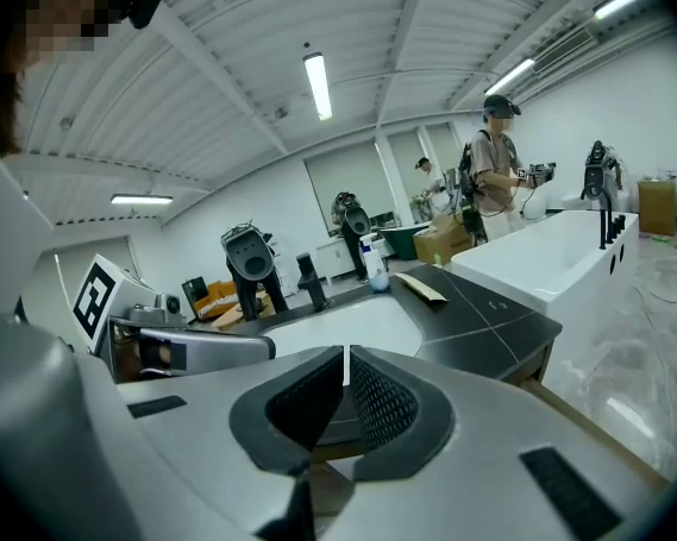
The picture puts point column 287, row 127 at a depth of 2.5 m.
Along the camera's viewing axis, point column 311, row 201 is 3.5 m out.
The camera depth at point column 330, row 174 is 3.4 m.
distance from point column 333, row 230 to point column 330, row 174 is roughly 1.2 m
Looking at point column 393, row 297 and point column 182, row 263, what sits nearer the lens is point column 393, row 297.
